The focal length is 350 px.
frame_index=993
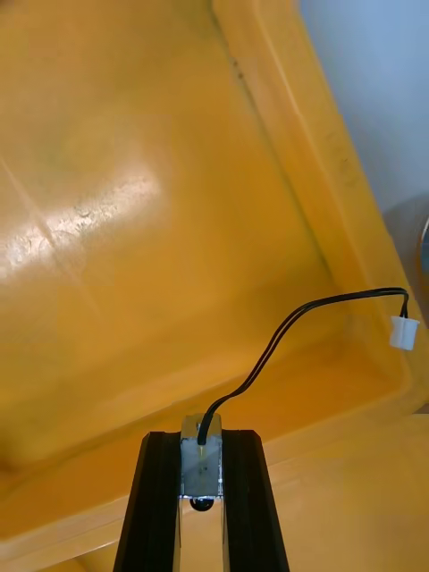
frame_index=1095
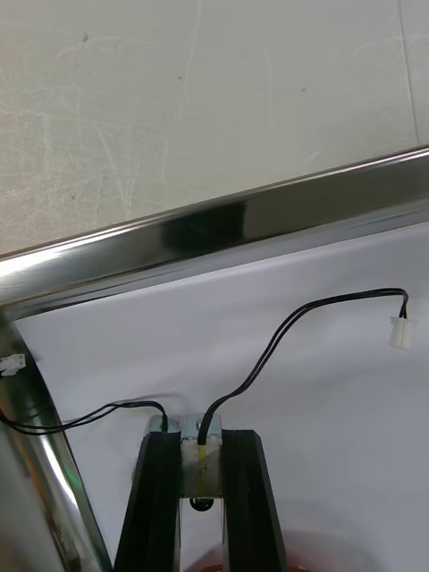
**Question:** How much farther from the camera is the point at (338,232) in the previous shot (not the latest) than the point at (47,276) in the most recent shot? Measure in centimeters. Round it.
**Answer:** 8 cm.

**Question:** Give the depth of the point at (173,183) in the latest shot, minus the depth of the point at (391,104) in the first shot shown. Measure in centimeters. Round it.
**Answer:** -9 cm.

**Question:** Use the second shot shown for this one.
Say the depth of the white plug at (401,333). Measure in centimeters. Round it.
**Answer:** 12 cm.

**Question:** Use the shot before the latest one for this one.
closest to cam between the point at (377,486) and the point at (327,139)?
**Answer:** The point at (327,139).

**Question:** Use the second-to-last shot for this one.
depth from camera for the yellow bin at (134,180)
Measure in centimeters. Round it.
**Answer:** 22 cm.

